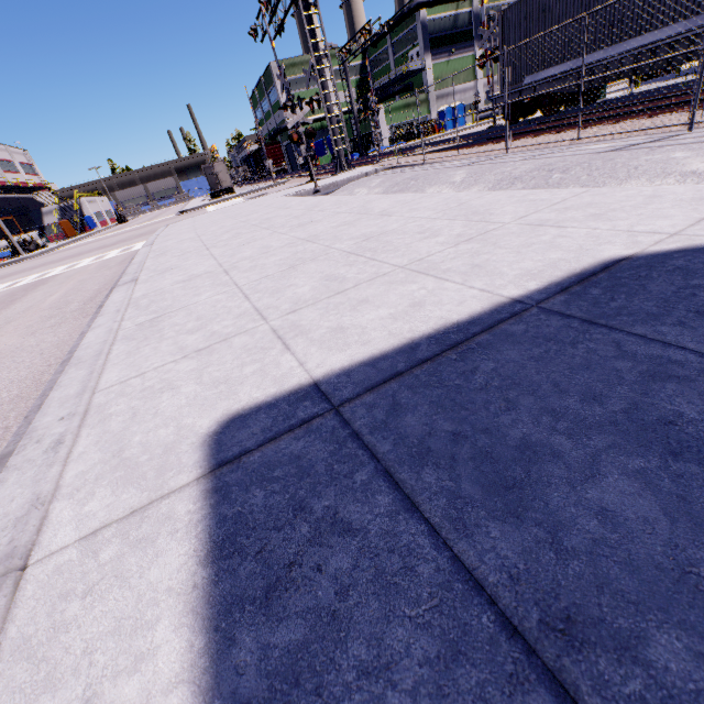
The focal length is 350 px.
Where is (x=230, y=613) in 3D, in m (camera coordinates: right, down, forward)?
(-0.33, 0.70, 0.95)

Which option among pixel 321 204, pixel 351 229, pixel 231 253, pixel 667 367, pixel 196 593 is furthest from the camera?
pixel 321 204

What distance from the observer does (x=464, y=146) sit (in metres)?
12.2

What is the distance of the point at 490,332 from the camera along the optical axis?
183 cm

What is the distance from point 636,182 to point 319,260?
171 inches

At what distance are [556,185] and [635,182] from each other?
1189 millimetres

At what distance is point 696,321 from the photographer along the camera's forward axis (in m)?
1.50

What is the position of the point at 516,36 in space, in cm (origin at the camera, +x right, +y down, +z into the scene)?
(633, -1214, 1355)

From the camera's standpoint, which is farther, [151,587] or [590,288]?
[590,288]

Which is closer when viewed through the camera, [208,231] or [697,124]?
[697,124]

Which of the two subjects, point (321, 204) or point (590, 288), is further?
point (321, 204)

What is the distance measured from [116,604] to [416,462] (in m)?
1.01

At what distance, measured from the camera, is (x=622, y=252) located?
2258mm

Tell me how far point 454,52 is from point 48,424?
2462 inches

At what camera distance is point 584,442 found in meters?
1.13

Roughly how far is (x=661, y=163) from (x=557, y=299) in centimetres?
458

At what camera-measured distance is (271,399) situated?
1790mm

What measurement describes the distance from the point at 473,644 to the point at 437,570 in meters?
0.17

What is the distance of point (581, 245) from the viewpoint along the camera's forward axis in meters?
2.51

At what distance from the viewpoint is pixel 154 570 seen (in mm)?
1117

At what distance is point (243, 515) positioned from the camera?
1216mm

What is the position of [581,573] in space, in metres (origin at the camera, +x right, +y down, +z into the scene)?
(0.54, 0.52, 0.83)

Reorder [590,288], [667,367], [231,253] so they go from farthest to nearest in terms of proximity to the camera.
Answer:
1. [231,253]
2. [590,288]
3. [667,367]
